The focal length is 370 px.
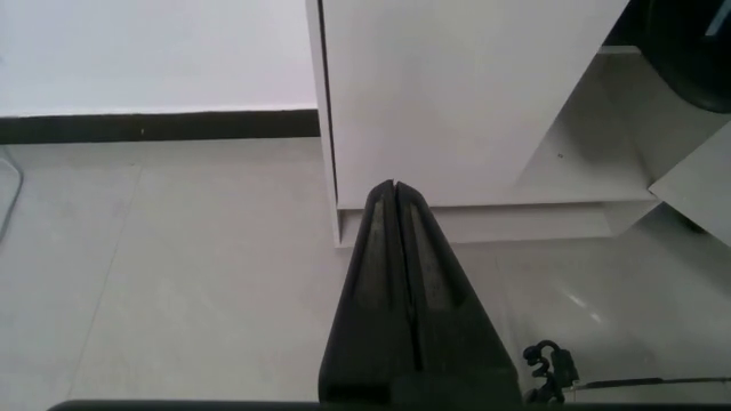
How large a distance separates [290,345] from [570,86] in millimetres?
445

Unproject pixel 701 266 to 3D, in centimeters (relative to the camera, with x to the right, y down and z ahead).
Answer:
(54.6, 9.2, 59.2)

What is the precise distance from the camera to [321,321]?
52.8 cm

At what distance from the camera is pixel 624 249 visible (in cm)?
60.2

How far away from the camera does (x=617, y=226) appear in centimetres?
58.0

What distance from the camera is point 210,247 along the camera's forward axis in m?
0.58

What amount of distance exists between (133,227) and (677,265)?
869 mm

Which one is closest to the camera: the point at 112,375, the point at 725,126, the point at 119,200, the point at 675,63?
the point at 675,63

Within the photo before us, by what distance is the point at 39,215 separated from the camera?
23.55 inches

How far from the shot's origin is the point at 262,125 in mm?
662

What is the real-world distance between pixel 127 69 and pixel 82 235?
266 millimetres

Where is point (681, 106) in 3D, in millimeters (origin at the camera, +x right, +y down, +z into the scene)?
(384, -123, 443)

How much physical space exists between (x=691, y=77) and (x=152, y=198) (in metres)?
0.69

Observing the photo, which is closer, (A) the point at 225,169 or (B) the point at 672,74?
(B) the point at 672,74

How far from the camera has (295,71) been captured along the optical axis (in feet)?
1.91

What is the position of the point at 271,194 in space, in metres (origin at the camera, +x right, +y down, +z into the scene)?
(-0.151, -0.025, 0.631)

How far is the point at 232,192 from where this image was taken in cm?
63.0

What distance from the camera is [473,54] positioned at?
304 mm

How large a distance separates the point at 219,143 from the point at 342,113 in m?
0.41

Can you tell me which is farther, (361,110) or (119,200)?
(119,200)

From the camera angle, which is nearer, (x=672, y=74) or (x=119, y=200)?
(x=672, y=74)

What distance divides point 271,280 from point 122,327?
206 mm

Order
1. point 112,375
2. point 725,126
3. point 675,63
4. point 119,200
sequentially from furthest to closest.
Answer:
point 119,200, point 112,375, point 725,126, point 675,63
